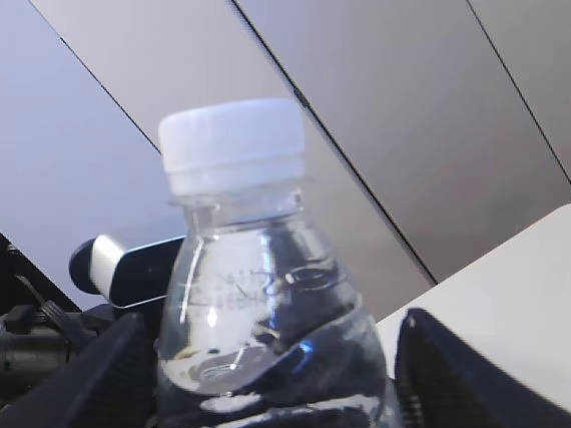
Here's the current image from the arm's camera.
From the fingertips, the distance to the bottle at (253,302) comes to 24 millimeters.
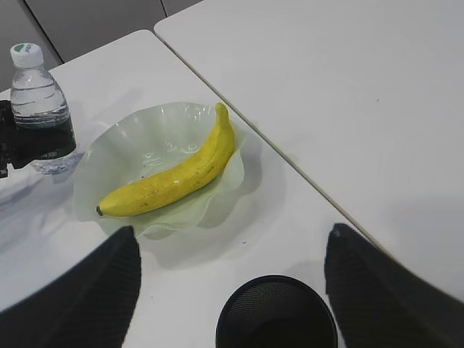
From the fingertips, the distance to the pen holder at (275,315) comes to 237 millimeters.
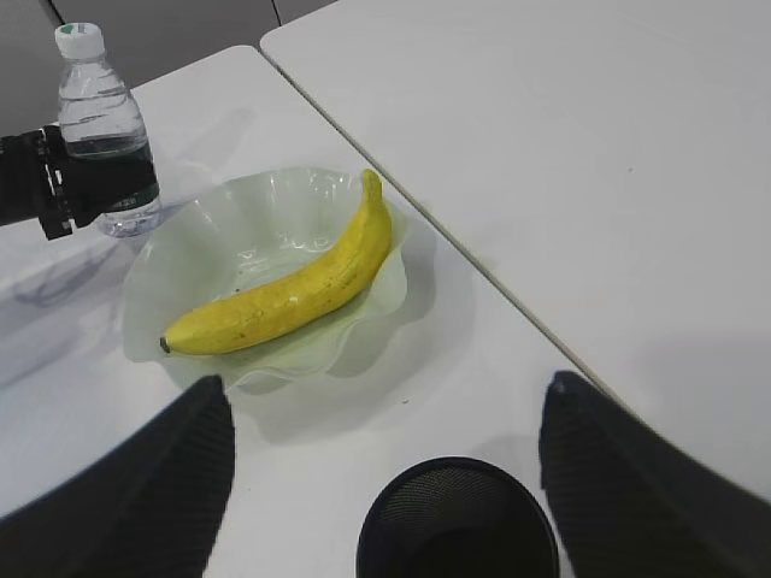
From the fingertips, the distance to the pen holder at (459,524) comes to 231 millimeters.
